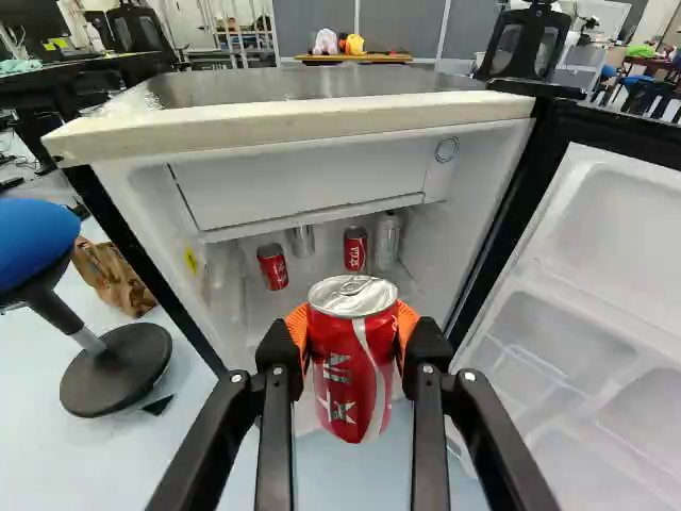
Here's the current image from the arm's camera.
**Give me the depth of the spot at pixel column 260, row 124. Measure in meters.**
0.199

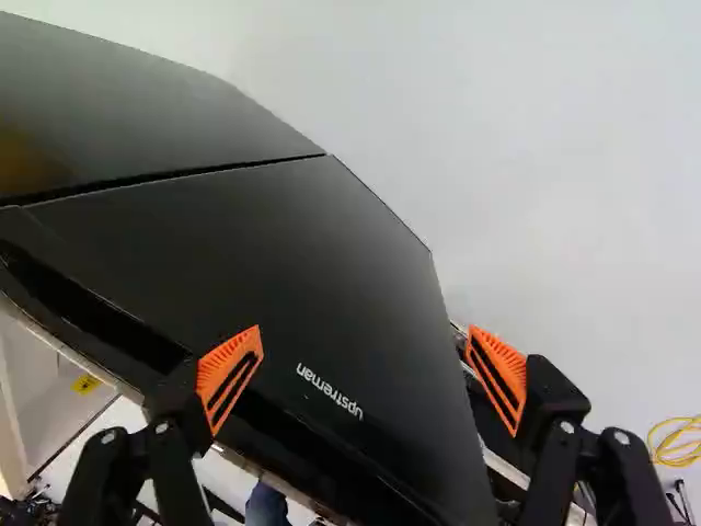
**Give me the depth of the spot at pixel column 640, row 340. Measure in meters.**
0.953

